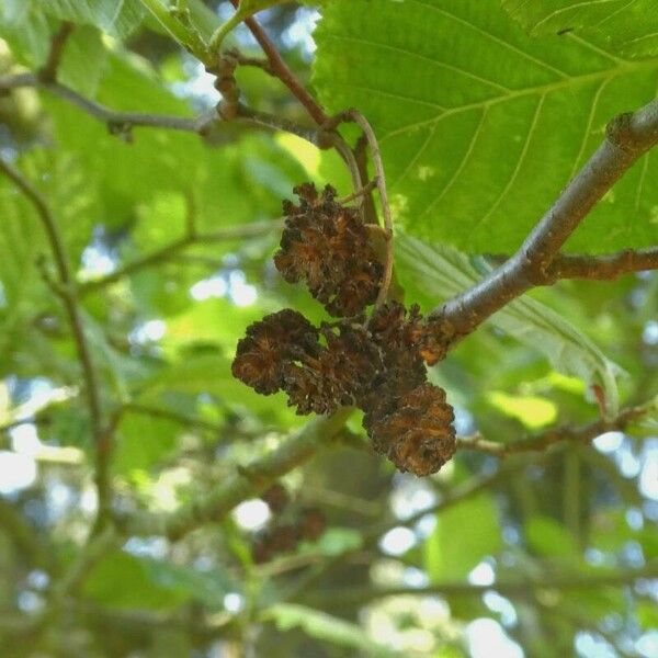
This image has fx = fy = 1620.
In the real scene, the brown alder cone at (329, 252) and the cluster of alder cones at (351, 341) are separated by 0.4 inches, point to point.
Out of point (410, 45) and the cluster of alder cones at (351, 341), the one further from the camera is point (410, 45).
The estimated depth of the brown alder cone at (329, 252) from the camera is 7.2 inches.
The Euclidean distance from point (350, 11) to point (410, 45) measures 0.4 inches.
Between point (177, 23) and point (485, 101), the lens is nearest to point (177, 23).
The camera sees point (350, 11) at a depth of 8.6 inches.
